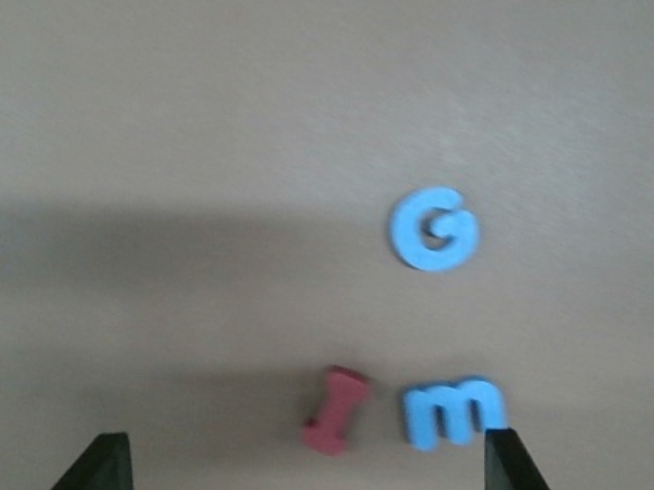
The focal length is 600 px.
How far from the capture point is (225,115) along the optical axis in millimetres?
234

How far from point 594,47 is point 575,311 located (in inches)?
4.16

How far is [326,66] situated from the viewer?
23.2 cm

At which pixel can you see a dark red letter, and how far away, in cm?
(338, 409), 23.4 cm

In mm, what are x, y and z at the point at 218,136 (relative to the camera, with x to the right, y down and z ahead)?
(-42, -42, 234)

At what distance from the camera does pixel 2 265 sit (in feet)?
0.777

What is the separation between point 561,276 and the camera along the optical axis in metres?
0.237

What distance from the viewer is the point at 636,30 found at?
0.758 feet

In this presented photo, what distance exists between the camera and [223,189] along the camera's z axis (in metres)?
0.235

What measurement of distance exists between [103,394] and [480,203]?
16.6 centimetres

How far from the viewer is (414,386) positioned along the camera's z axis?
0.787 feet

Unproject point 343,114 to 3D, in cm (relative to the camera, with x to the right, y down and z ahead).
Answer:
(0.6, -5.1, 23.4)

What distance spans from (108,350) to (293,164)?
0.103 metres

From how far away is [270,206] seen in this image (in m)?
0.236

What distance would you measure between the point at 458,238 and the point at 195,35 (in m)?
0.128
